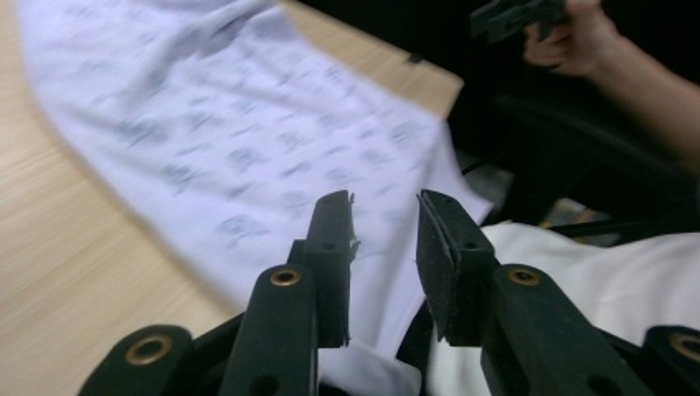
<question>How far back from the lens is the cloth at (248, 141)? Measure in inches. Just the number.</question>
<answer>12.2</answer>
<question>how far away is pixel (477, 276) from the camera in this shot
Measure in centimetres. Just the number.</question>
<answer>7.4</answer>
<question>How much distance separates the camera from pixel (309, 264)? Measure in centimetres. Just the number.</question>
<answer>7.5</answer>
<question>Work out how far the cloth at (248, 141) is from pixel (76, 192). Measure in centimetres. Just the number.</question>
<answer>12.8</answer>
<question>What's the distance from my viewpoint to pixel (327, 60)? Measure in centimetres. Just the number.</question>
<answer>48.7</answer>
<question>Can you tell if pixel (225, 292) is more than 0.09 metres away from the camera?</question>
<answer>Yes</answer>
